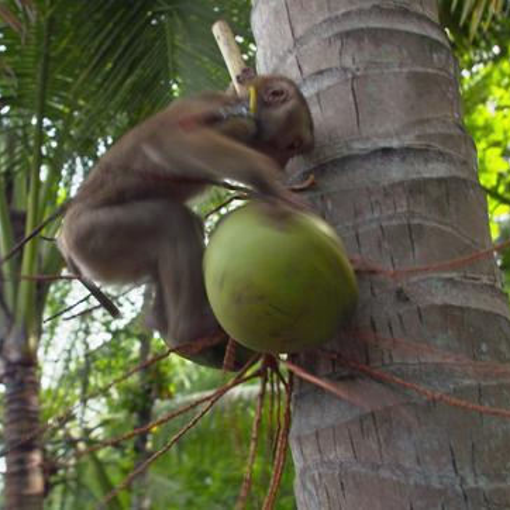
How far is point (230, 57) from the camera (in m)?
2.271
